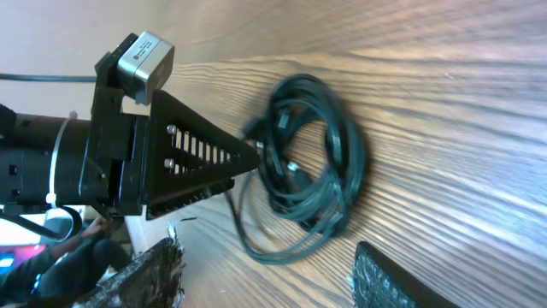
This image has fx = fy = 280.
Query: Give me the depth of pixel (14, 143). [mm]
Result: Close to 151 millimeters.
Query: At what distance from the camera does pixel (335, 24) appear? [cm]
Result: 22.6 centimeters or so.
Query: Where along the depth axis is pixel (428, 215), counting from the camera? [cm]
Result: It's about 14.5 centimeters away.
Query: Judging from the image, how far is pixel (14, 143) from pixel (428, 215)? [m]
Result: Estimated: 0.227 meters.
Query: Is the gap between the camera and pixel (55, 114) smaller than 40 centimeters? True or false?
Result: false
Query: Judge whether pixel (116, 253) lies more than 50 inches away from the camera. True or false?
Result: true
